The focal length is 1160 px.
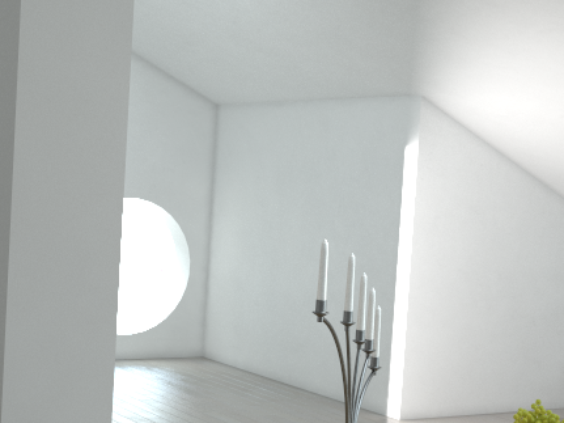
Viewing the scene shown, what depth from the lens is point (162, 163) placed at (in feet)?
38.6

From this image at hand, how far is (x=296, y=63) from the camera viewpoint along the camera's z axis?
32.1ft

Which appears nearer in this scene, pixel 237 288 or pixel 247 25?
pixel 247 25

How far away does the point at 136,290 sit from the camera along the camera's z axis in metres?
19.0

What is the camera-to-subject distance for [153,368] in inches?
440

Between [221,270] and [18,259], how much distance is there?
16.7 feet

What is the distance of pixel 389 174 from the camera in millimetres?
9548

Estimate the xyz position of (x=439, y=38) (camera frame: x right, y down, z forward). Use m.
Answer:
(1.09, -1.19, 8.03)

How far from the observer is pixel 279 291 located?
10.9m

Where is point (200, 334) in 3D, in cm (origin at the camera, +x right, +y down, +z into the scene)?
(-84, 128, 1209)

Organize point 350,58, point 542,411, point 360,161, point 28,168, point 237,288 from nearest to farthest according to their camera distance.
point 542,411, point 28,168, point 350,58, point 360,161, point 237,288

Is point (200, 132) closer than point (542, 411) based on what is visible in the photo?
No

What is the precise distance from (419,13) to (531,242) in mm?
2967

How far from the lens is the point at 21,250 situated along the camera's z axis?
22.6 ft

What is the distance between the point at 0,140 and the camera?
7025mm

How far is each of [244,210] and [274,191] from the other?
1.90ft

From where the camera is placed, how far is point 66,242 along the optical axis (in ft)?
23.0

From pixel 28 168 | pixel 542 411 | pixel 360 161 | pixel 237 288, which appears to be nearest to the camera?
pixel 542 411

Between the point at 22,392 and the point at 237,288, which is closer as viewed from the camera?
the point at 22,392

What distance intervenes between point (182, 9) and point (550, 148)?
3223mm

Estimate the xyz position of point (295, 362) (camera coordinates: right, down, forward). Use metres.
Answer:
(0.12, 1.39, 10.63)

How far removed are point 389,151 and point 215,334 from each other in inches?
132

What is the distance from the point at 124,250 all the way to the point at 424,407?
1045cm
